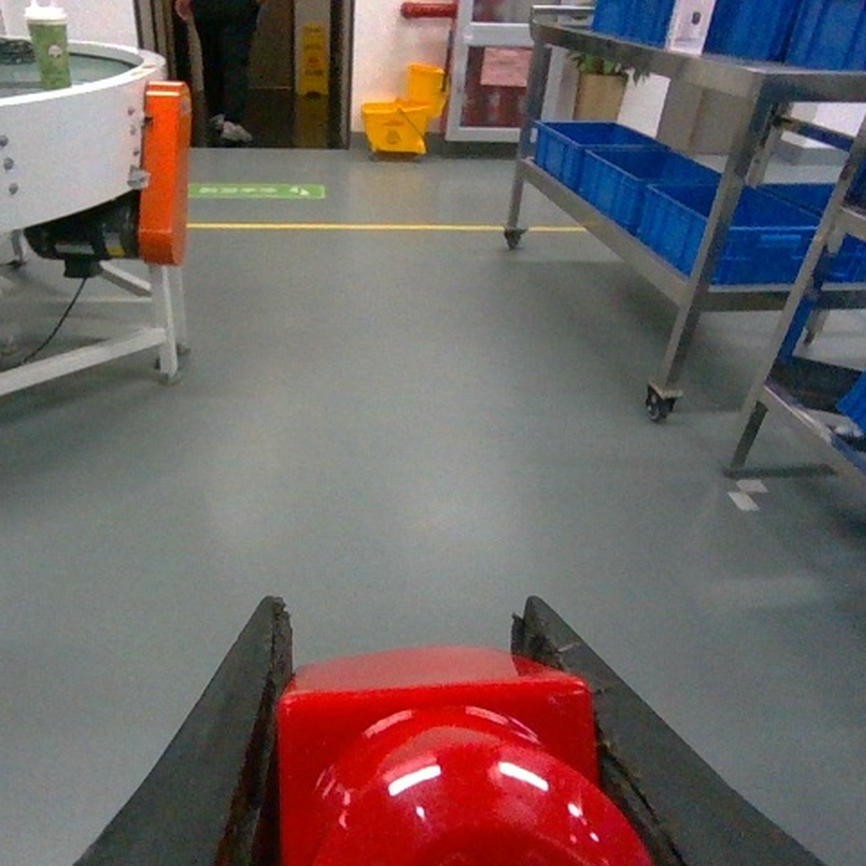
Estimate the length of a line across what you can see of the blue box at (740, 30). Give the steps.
True size ≈ 22.8 cm
Edge pixels: (709, 30), (791, 30)
Apparent size = 791 − 709 = 82 px
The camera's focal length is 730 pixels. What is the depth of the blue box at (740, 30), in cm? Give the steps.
Distance = focal length × true size / apparent size = 730 × 22.8 / 82 = 203.0 cm
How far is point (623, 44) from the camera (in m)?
2.21
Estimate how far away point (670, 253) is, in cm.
202.3
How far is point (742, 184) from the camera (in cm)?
169.1
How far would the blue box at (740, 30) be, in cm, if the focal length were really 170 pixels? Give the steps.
Distance = focal length × true size / apparent size = 170 × 22.8 / 82 = 47.3 cm
